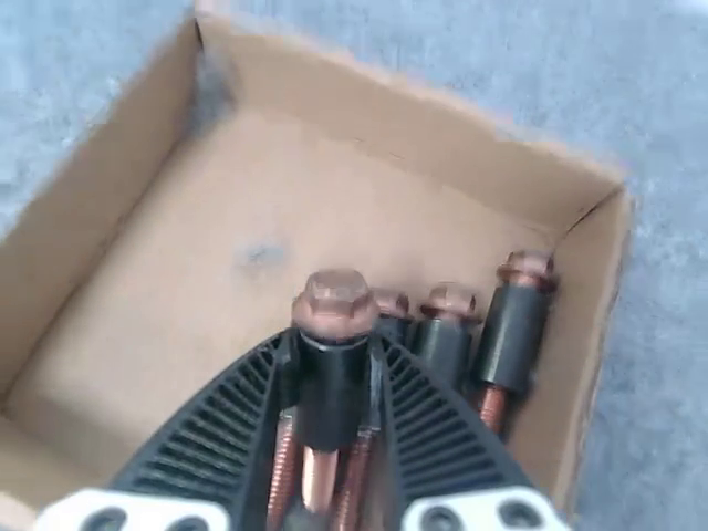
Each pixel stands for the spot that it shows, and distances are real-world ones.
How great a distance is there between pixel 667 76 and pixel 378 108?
15.6cm

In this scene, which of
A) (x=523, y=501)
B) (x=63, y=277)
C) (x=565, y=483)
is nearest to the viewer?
(x=523, y=501)

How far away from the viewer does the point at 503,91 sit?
232 mm

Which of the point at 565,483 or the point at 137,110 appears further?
the point at 137,110

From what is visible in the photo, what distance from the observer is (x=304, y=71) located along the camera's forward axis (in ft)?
0.63

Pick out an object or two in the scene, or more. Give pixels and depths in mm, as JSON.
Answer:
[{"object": "cardboard box", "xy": [133, 209], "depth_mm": 192}, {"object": "black sleeve", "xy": [332, 371], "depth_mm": 121}]

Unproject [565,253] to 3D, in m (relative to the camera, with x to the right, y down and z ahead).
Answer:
(0.076, -0.005, 0.189)

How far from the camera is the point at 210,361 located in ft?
0.56

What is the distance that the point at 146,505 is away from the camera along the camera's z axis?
72 mm

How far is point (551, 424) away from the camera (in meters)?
0.14

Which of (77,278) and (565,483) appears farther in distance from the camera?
(77,278)

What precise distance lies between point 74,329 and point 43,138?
0.08 metres

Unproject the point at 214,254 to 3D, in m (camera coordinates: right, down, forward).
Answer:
(-0.057, -0.004, 0.187)

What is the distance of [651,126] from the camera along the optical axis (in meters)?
0.23

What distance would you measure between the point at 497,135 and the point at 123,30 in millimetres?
176

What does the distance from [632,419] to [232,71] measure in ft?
0.66

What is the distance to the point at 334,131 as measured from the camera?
0.695ft

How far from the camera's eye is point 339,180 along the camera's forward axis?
0.20 metres
